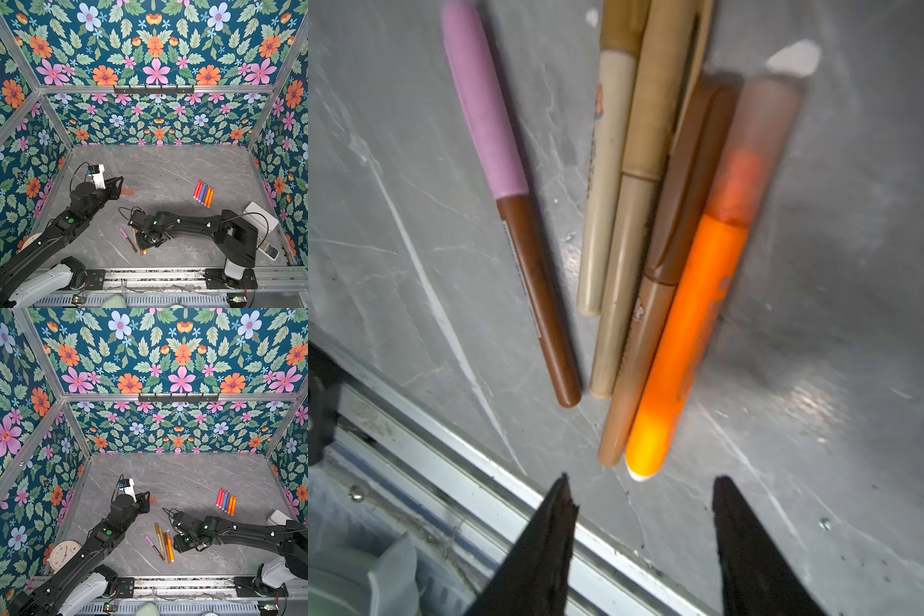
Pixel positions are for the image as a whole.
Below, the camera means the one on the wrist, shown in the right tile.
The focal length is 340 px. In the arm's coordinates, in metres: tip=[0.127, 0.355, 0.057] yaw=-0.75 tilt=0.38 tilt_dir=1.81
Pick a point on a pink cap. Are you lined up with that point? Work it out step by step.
Pink cap: pixel (480, 102)
Spot straight below the gripper: (665, 424)
Error right in the picture ≈ -0.066 m
Error up in the picture ≈ 0.103 m
Picture right, in the arm's axes = (cos(yaw), sin(yaw)) = (cos(-0.75), sin(-0.75)) = (0.732, -0.682)
Picture up, in the arm's axes = (-sin(yaw), cos(yaw)) = (0.682, 0.732)
Move = error right × picture right + error up × picture up = -0.066 × (0.732, -0.682) + 0.103 × (0.682, 0.732) = (0.022, 0.120) m
Target = tip + move = (0.127, 0.355) + (0.022, 0.120) = (0.149, 0.475) m
Distance to move = √(0.022² + 0.120²) = 0.122 m
Lined up (within 0.02 m)? 0.122 ≥ 0.02, so no
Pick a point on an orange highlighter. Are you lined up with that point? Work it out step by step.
Orange highlighter: pixel (685, 330)
Spot straight below the gripper: (665, 424)
Error right in the picture ≈ 0.006 m
Error up in the picture ≈ 0.034 m
Picture right, in the arm's axes = (cos(yaw), sin(yaw)) = (cos(-0.75), sin(-0.75)) = (0.732, -0.682)
Picture up, in the arm's axes = (-sin(yaw), cos(yaw)) = (0.682, 0.732)
Move = error right × picture right + error up × picture up = 0.006 × (0.732, -0.682) + 0.034 × (0.682, 0.732) = (0.028, 0.021) m
Target = tip + move = (0.127, 0.355) + (0.028, 0.021) = (0.155, 0.376) m
Distance to move = √(0.028² + 0.021²) = 0.035 m
Lined up (within 0.02 m)? 0.035 ≥ 0.02, so no
